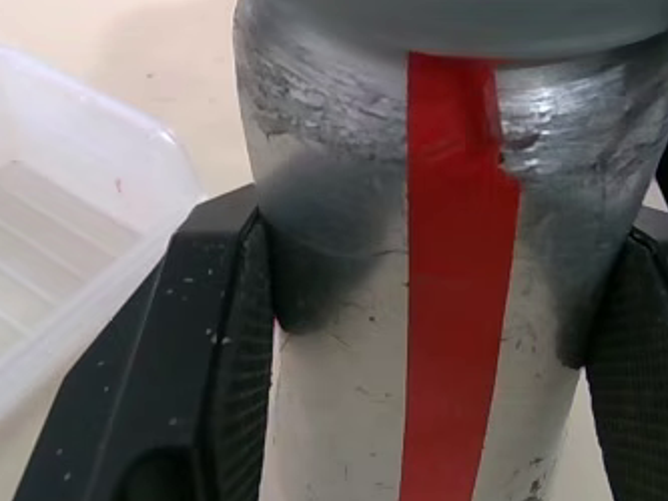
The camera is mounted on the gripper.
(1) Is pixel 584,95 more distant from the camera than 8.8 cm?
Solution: No.
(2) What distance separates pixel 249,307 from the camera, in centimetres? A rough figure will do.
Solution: 8 cm.
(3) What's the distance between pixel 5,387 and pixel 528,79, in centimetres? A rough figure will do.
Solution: 22 cm.
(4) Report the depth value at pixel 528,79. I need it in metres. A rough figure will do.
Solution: 0.06 m.
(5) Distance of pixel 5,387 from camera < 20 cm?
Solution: No.
